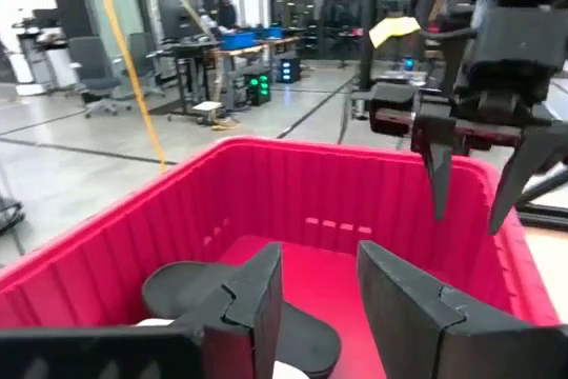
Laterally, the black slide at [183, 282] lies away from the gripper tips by 133mm left.
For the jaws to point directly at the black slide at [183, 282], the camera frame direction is down.
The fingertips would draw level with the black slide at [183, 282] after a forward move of 242mm.
